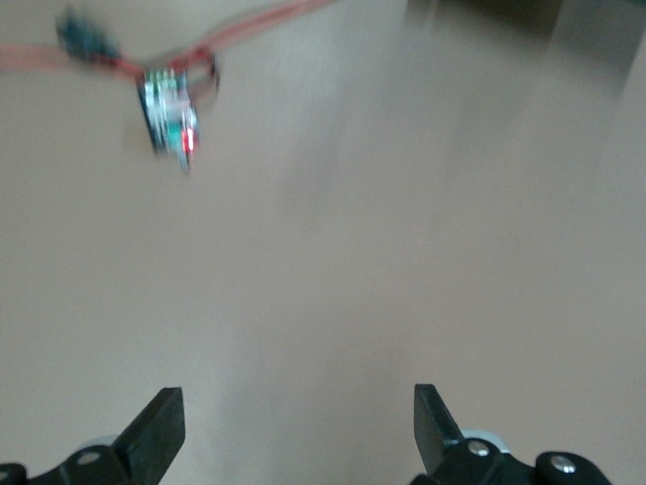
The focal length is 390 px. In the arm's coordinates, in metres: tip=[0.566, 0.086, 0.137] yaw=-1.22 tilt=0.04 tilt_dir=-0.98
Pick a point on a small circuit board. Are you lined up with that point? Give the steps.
Small circuit board: at (170, 106)
Spot straight below the gripper: (305, 311)
Error right in the picture ≈ -0.095 m
Error up in the picture ≈ 0.157 m
Picture right, in the arm's axes = (cos(yaw), sin(yaw)) = (cos(-1.22), sin(-1.22)) = (0.344, -0.939)
Picture up, in the arm's axes = (-sin(yaw), cos(yaw)) = (0.939, 0.344)
Move = error right * picture right + error up * picture up = -0.095 * (0.344, -0.939) + 0.157 * (0.939, 0.344) = (0.115, 0.143) m
New position = tip + move = (0.566, 0.086) + (0.115, 0.143) = (0.681, 0.229) m
Length of the move = sqrt(0.115^2 + 0.143^2) = 0.184 m
Lined up (within 0.02 m)? 0.184 >= 0.02, so no
